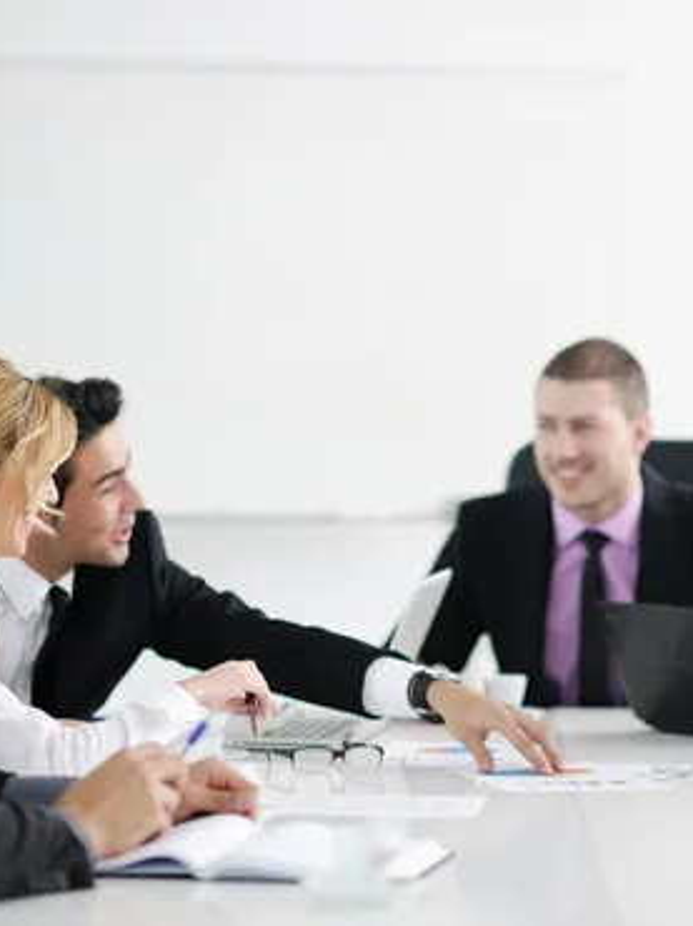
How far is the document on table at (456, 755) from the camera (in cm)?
294.1
